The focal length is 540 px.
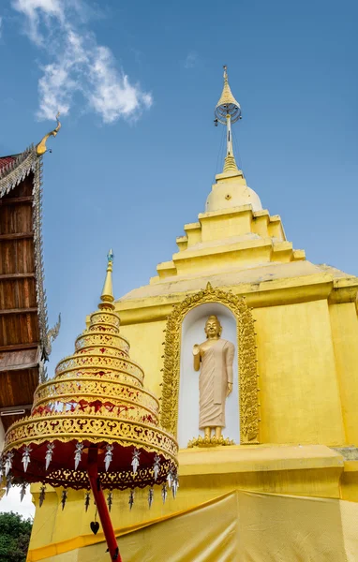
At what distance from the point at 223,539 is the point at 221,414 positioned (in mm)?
1905

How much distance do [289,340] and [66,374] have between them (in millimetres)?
3968

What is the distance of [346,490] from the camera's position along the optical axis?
5.98 metres

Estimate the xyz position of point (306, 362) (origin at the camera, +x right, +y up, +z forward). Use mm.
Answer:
(1782, -1143, 7457)

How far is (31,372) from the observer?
9.40m

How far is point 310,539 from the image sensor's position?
5.42m

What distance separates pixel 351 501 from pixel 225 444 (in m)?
1.81

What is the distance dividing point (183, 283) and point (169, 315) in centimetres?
126

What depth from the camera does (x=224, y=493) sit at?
620cm

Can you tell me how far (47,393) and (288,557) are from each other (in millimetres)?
2977

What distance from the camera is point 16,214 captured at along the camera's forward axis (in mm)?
8539

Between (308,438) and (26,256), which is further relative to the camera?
(26,256)

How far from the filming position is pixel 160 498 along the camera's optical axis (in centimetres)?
638

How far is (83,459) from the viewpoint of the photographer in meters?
5.19

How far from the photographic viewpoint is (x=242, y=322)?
798 cm

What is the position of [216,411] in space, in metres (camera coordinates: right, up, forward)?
(0.51, -1.79, 7.32)

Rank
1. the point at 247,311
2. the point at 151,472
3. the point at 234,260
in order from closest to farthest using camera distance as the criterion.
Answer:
the point at 151,472, the point at 247,311, the point at 234,260

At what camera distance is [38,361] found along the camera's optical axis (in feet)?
30.9

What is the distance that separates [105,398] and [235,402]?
10.8 ft

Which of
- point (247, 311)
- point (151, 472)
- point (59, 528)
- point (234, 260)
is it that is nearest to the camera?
point (151, 472)

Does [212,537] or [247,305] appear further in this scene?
[247,305]

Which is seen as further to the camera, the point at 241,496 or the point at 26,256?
the point at 26,256

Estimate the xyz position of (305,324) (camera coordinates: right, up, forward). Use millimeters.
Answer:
(1850, -640, 7855)
